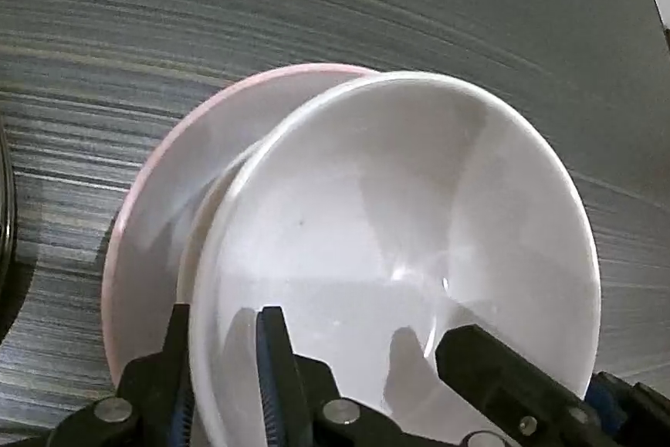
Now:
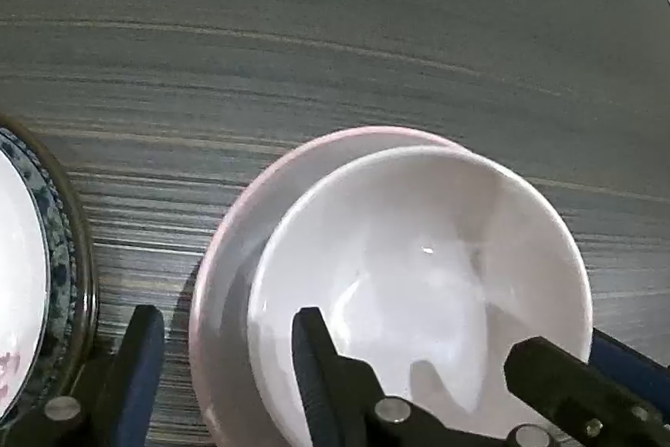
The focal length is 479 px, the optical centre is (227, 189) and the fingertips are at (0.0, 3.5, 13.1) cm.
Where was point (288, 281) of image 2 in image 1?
[247, 233]
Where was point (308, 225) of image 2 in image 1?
[279, 163]
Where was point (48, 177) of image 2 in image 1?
out of view
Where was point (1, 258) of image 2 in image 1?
out of view
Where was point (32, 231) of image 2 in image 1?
out of view
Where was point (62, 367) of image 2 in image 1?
out of view
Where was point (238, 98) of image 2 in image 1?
[190, 23]
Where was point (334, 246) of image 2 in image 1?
[302, 191]
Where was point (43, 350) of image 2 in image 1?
out of view
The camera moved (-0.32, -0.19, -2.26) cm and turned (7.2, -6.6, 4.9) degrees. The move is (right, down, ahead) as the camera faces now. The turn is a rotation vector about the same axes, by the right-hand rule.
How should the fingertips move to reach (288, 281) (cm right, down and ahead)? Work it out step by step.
In image 1: (247, 233)
Lens distortion: too large to triangulate
Estimated depth ≈ 14.4 cm
Right of the camera = (x - centre x) · depth / focal length = (288 - 227) · 14.4 / 479 = 1.8 cm
Down from the camera = (y - centre y) · depth / focal length = (281 - 189) · 14.4 / 479 = 2.8 cm
From the fingertips = (right, down, depth) - fingertips = (1.8, 2.8, 14.4) - (0.0, 3.5, 13.1) = (1.8, -0.7, 1.3) cm
Is that point where the fingertips would close? maybe
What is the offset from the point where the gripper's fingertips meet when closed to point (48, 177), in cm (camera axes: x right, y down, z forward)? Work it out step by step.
In image 1: out of view, so can't triangulate
Estimated depth ≈ 19.7 cm
Right of the camera ≈ -7.7 cm
Down from the camera ≈ -0.5 cm
From the fingertips = (right, down, depth) - fingertips = (-7.7, -0.5, 19.7) - (0.0, 3.5, 13.1) = (-7.7, -4.0, 6.6) cm
Is that point where the fingertips would close? no
